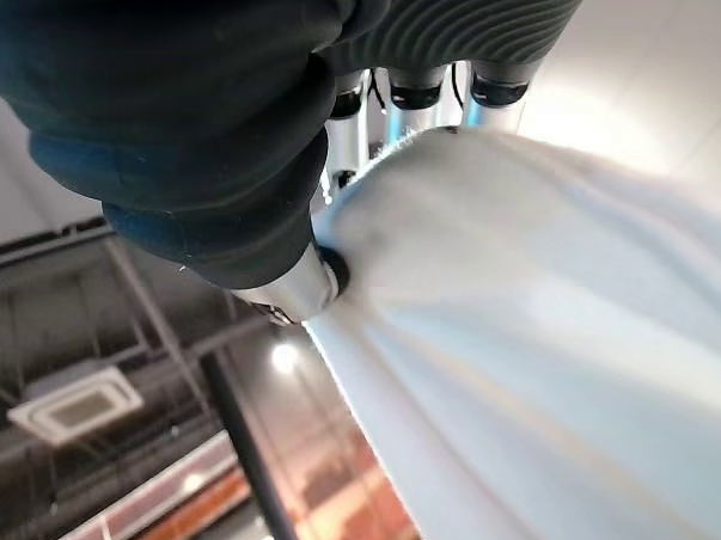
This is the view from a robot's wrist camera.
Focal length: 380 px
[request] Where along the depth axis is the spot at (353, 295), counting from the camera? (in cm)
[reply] 12.5 cm.
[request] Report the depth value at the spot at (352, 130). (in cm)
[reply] 14.3 cm.
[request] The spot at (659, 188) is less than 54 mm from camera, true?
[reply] No.
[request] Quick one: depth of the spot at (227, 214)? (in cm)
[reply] 7.0 cm.
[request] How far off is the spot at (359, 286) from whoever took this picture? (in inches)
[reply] 5.0 in.
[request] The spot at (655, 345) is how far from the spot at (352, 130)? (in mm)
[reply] 118 mm.
